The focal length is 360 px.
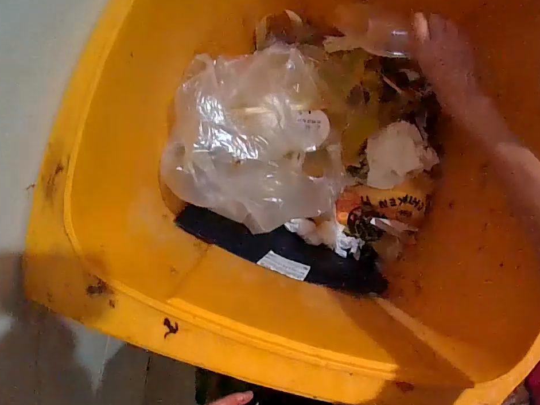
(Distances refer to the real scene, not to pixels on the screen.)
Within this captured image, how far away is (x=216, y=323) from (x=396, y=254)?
0.517m

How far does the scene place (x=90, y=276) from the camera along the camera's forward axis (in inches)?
10.86

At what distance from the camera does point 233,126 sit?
48.0 cm

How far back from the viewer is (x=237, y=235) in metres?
0.607

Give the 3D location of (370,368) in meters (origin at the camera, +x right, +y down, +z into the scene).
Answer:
(0.091, 0.150, 0.290)

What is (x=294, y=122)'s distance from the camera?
0.507 m

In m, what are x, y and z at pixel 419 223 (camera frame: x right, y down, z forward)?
(0.301, 0.037, 0.671)

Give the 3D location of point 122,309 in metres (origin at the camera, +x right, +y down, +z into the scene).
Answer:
(-0.130, 0.088, 0.279)

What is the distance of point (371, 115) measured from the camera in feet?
2.287

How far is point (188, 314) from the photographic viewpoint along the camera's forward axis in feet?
0.929

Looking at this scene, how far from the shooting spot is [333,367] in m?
0.279

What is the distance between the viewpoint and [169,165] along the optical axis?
0.516 metres

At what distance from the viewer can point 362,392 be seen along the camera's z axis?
284 millimetres
